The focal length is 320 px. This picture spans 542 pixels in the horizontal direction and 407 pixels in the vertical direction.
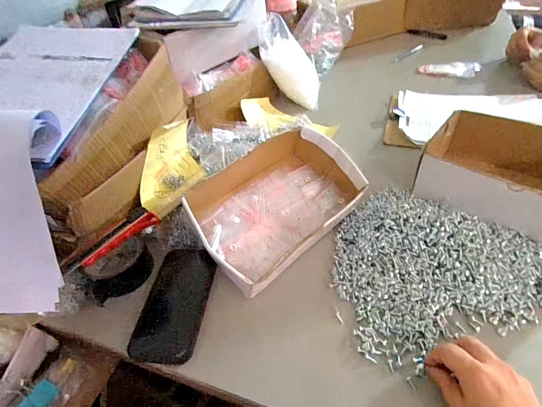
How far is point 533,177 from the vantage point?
0.554 meters

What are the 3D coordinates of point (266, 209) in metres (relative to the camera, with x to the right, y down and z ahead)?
(-0.006, 0.009, 0.494)

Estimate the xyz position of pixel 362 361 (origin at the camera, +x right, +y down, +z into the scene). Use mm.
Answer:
(104, 181, 361)

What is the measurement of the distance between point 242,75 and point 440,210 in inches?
19.79

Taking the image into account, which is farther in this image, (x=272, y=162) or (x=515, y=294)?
(x=272, y=162)

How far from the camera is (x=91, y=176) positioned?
0.436m

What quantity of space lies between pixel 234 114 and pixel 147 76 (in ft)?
0.859

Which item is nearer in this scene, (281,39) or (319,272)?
(319,272)

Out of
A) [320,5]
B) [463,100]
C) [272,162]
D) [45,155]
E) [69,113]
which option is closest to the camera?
[45,155]

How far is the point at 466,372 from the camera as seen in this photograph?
28.5 cm

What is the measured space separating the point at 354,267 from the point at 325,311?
0.250 ft

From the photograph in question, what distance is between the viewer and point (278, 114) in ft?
2.528

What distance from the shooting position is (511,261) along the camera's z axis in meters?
0.410

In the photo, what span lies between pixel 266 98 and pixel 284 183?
36.3cm

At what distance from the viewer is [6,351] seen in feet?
1.412

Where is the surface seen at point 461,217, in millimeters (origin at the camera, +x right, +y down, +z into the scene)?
(267, 20, 442)

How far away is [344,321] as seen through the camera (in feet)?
1.297

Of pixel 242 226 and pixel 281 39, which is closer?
pixel 242 226

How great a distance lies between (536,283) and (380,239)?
0.192 metres

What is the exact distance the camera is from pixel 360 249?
0.453m

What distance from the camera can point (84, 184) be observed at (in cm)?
42.6

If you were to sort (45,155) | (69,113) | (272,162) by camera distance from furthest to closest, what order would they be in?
(272,162)
(69,113)
(45,155)

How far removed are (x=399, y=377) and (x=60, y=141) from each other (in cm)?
47.6
